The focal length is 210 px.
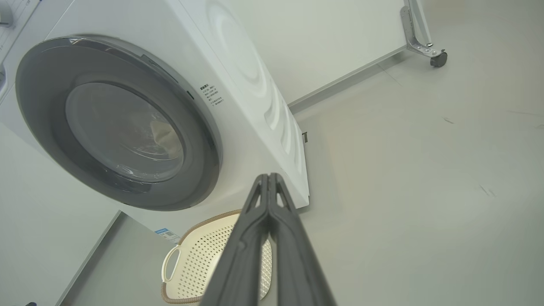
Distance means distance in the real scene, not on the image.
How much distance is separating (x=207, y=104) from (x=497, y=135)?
0.720 metres

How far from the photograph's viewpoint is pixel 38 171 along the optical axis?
110.7 centimetres

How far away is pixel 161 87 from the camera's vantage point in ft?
1.287

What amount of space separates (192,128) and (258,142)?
0.495ft

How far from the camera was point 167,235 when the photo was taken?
805 mm

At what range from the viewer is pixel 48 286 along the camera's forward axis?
3.132 feet

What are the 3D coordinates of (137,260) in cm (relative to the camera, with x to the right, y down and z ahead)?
(-63.8, 51.2, 99.4)

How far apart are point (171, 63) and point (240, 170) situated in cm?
29.3

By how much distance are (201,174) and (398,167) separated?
0.548 meters

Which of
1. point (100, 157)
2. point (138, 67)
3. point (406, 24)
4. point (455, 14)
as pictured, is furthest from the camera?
point (455, 14)

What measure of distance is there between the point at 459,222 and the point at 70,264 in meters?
1.654

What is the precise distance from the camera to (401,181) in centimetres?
58.0

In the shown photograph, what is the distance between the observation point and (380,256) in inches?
18.67

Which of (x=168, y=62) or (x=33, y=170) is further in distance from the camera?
(x=33, y=170)

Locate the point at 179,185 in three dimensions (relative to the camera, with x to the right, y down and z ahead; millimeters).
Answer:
(-253, 89, 581)

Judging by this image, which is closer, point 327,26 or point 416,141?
point 416,141

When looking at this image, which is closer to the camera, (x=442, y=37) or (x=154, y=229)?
(x=154, y=229)

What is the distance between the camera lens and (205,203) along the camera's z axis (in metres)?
0.665

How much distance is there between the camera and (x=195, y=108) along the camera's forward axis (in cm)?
42.5

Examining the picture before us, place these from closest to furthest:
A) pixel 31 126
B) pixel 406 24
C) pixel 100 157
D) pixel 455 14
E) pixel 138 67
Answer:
pixel 138 67, pixel 31 126, pixel 100 157, pixel 406 24, pixel 455 14

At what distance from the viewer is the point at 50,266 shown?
99.7 cm

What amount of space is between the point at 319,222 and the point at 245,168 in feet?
0.878

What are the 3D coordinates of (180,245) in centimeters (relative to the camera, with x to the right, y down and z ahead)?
(-28.1, 28.6, 65.3)
